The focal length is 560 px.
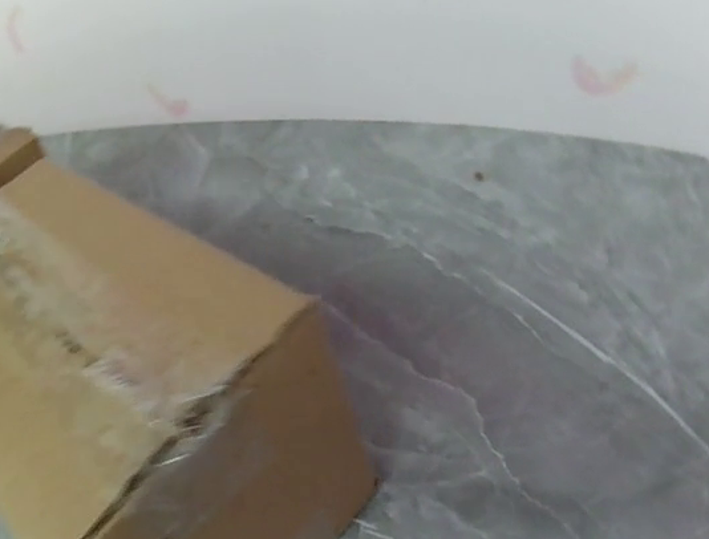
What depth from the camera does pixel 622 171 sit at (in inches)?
18.94

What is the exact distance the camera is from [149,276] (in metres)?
0.218

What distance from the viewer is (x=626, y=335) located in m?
0.358

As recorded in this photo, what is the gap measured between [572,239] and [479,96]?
187mm

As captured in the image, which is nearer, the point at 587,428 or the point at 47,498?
the point at 47,498

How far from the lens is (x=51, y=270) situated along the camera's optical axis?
0.230 meters

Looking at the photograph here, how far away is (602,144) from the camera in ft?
1.687

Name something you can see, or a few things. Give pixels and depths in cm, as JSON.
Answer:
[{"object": "box", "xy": [125, 353], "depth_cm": 19.1}]

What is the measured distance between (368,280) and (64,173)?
0.765 feet

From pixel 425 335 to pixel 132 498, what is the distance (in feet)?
0.842

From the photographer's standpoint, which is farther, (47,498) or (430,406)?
(430,406)

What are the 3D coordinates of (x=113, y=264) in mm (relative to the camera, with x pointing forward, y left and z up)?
(226, 103, 3)

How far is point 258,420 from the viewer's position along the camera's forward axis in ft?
0.635

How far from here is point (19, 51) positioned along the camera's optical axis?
0.618m

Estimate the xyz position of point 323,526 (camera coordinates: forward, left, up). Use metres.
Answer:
(0.269, 0.015, -0.132)

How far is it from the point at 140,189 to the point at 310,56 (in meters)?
0.227

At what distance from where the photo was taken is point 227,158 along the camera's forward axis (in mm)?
577

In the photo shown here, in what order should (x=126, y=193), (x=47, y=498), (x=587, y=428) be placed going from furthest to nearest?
1. (x=126, y=193)
2. (x=587, y=428)
3. (x=47, y=498)
